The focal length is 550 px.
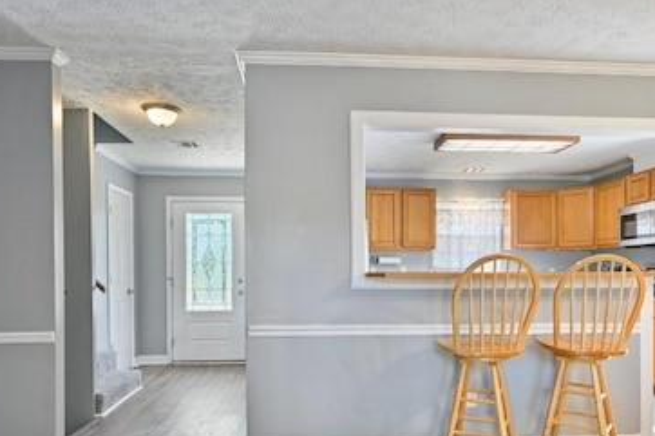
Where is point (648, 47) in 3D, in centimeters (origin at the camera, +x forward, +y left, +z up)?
(310, -178, 93)

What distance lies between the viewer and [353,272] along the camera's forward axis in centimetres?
319

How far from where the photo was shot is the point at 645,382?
319 centimetres

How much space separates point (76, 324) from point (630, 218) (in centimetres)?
511

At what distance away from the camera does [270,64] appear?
3283 mm

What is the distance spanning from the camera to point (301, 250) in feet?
10.5

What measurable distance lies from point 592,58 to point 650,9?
0.59 meters

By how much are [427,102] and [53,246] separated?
7.56 ft

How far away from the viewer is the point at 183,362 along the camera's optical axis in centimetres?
662

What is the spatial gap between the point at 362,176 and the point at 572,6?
133 cm

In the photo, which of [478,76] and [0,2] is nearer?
[0,2]

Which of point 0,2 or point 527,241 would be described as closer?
point 0,2

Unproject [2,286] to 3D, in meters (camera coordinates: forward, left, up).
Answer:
(3.14, 1.82, -0.40)

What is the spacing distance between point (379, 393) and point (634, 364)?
62.2 inches

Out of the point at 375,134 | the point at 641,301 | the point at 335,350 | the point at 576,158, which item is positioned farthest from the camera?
the point at 576,158

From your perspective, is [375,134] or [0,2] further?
[375,134]

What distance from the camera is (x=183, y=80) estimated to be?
371cm

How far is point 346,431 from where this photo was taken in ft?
10.1

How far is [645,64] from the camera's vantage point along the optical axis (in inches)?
131

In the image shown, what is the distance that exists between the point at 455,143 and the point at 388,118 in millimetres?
1700

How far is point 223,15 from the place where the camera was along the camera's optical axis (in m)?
2.82

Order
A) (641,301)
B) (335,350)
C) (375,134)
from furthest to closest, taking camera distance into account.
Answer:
(375,134), (335,350), (641,301)

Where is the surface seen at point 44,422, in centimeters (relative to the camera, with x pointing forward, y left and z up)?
(307, 160, -116)
